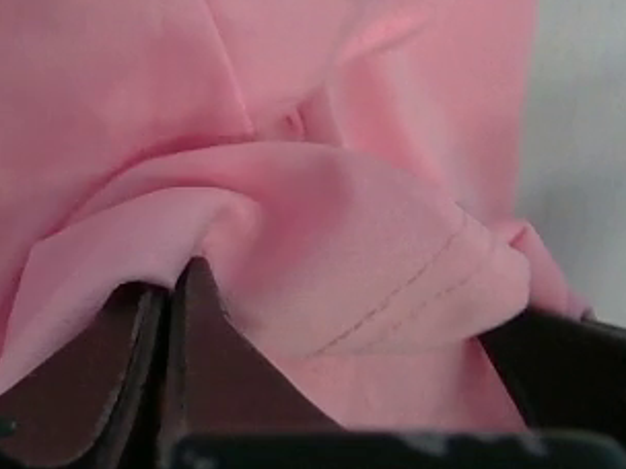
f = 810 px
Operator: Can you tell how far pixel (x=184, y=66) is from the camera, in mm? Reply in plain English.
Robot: The estimated depth of pixel (x=184, y=66) from the camera is 157mm.
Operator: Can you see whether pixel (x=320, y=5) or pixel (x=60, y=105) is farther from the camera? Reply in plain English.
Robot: Comparing pixel (x=320, y=5) with pixel (x=60, y=105), the object at greater depth is pixel (x=320, y=5).
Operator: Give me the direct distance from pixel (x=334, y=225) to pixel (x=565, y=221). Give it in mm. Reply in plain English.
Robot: The direct distance between pixel (x=334, y=225) and pixel (x=565, y=221) works out to 163mm.
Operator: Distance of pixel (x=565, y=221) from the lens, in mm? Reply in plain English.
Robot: The depth of pixel (x=565, y=221) is 293mm.
